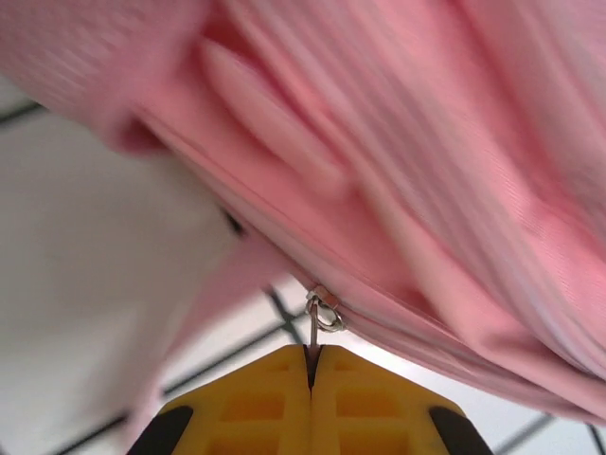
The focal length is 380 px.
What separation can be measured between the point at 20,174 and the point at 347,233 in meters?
0.102

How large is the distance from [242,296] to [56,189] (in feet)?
0.225

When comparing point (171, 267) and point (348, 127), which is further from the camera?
point (171, 267)

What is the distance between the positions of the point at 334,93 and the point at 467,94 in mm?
32

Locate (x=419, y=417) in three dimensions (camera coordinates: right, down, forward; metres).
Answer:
(0.019, 0.031, 0.061)

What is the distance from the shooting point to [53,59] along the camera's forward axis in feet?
0.280

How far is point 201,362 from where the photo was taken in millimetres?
130

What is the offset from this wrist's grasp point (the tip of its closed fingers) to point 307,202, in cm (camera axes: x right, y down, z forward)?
(0.0, -4.2, 1.0)

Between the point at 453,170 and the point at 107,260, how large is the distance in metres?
0.107

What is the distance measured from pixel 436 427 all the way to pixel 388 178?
58 mm

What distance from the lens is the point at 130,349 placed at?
0.409 ft

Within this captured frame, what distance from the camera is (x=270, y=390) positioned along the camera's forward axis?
7.1cm

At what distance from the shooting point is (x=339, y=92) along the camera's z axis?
0.090m

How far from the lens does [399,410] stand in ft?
0.212

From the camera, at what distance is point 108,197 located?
0.394ft

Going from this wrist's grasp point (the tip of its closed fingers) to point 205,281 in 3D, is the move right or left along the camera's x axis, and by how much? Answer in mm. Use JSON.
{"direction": "left", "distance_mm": 34}

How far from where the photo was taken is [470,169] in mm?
91

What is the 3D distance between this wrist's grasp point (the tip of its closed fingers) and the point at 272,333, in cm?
4.3

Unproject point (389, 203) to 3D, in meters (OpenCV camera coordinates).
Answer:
(0.023, -0.007, 0.098)

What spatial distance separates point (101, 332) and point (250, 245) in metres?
0.056

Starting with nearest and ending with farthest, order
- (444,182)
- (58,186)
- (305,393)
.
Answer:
(305,393)
(444,182)
(58,186)

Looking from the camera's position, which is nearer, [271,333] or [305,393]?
[305,393]

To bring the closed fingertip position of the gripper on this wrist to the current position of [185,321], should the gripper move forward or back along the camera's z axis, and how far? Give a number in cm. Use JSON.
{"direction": "forward", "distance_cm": 3.4}

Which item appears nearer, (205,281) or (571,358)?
(571,358)

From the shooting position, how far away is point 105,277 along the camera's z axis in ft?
0.399

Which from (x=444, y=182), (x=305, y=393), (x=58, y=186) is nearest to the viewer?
(x=305, y=393)

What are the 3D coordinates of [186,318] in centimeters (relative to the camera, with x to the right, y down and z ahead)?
(-3.9, 3.0, 12.8)
